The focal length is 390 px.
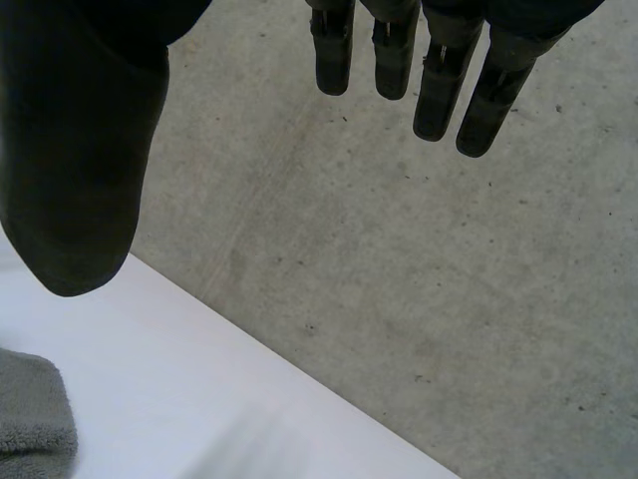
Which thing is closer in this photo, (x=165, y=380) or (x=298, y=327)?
(x=165, y=380)

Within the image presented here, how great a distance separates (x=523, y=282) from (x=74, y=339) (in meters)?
0.65

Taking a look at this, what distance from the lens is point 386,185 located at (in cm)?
66.9

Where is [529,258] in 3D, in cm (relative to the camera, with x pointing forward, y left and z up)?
(62.4, -34.2, -3.6)

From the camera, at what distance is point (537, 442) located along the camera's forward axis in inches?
24.88

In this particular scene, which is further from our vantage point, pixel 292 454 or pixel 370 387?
pixel 370 387

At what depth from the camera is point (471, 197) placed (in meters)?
0.64

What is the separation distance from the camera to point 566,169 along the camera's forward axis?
606 millimetres

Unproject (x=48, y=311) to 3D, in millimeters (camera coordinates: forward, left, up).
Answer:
(508, 349, -99)

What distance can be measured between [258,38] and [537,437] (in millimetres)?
832

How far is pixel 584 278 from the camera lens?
60.7cm

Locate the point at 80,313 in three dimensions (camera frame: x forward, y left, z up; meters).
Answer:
(0.536, 0.323, -0.107)

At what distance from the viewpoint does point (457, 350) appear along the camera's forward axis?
65.5 centimetres

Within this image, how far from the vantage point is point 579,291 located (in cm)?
60.9

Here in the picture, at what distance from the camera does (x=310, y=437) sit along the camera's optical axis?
21.46 inches

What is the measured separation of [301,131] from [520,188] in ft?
1.23

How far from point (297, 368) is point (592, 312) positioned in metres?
0.49

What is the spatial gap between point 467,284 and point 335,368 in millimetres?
271

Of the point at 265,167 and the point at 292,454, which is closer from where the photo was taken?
the point at 292,454

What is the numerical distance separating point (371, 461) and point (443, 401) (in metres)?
0.17

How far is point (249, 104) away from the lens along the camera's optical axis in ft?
2.35
